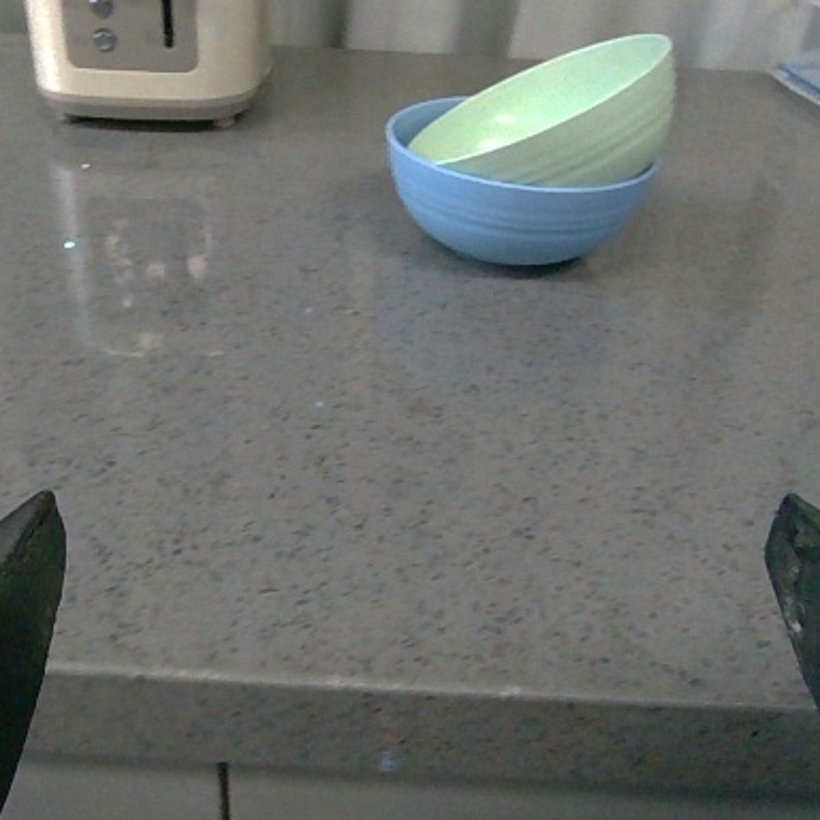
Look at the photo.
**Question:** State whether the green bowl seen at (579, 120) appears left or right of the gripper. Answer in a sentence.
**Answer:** The green bowl seen at (579, 120) lies to the gripper's right.

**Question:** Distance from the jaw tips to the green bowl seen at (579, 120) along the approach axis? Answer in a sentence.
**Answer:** The approach depth from the fingertips to the green bowl seen at (579, 120) is about 29.8 centimeters.

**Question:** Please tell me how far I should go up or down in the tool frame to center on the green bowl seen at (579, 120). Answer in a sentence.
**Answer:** The up/down offset of the green bowl seen at (579, 120) from the tool axis, in the tool frame, is 3.2 centimeters down.

